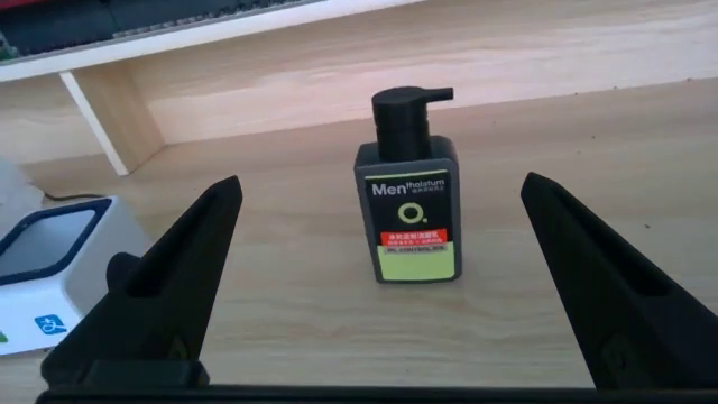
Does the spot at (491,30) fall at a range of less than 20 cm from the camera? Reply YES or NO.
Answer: NO.
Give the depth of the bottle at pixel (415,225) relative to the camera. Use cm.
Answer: 24.3
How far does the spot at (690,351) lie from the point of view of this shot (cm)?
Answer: 6.4
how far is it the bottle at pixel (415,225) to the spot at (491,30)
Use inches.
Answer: 12.8
